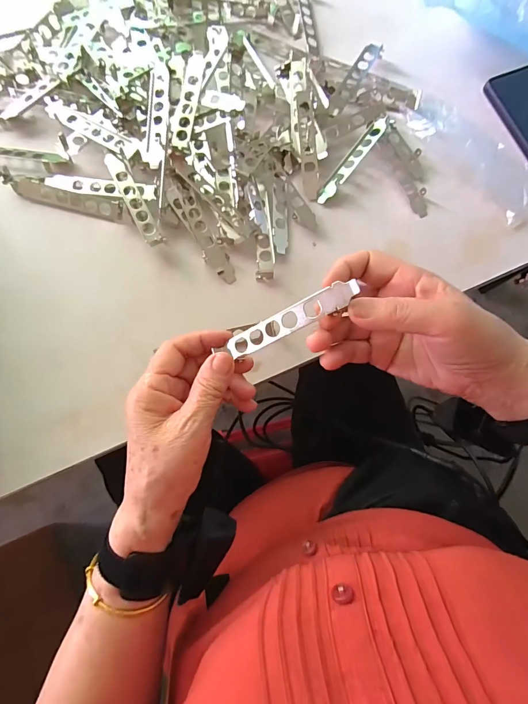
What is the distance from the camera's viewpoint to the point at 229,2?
1.380 feet

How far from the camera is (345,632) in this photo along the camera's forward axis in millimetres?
192

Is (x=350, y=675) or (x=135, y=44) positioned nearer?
(x=350, y=675)

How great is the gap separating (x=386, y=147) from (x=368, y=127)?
30 mm

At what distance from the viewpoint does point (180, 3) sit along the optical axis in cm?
41.8

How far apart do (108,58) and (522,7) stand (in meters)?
0.496

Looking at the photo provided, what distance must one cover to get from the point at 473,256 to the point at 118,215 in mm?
387

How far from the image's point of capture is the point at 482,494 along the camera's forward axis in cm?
34.9

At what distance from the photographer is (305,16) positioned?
43.0 cm

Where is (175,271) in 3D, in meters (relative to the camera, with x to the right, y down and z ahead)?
(-0.095, -0.086, 0.371)

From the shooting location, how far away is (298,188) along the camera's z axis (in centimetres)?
38.5

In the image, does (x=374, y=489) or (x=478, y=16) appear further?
(x=478, y=16)

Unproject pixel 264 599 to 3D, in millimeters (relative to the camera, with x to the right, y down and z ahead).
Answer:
(1, 160, 226)

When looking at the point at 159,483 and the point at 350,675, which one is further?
the point at 159,483

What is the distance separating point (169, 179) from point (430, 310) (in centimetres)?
29.7

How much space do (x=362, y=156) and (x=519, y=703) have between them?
1.439 ft

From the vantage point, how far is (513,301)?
3.791 ft

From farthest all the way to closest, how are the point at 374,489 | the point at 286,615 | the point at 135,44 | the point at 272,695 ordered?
the point at 135,44, the point at 374,489, the point at 286,615, the point at 272,695

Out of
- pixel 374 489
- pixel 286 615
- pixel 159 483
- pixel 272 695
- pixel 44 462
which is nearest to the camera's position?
pixel 272 695

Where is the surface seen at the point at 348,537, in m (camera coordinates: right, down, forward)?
(0.071, 0.155, 0.291)

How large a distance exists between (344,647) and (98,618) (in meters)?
0.177

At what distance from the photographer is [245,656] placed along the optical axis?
0.195m

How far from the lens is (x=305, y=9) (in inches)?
17.11
